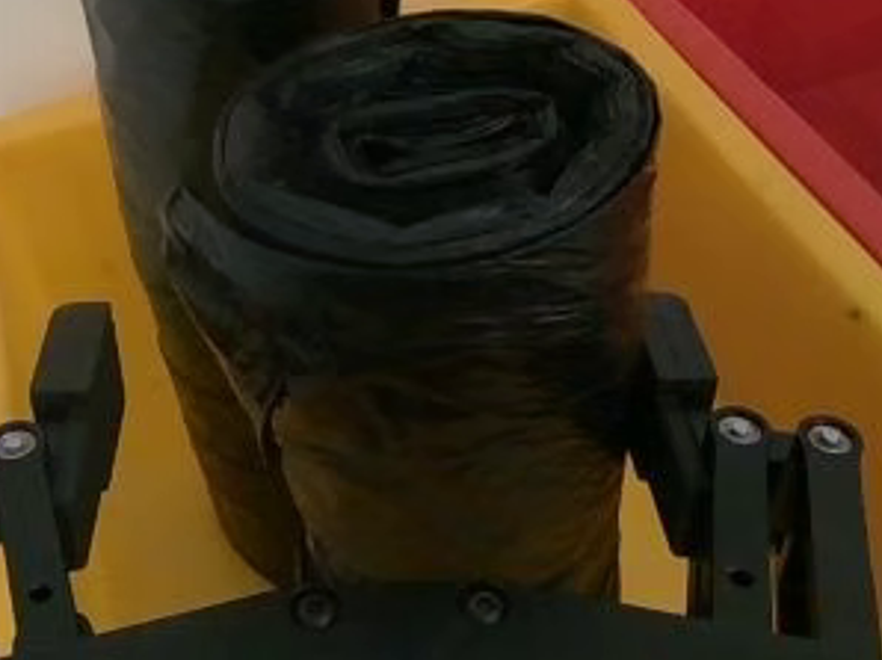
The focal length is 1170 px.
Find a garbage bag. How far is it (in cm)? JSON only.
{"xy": [406, 250], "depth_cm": 12.9}
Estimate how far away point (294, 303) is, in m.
0.13
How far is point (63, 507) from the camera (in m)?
0.15
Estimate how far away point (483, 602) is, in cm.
11.6
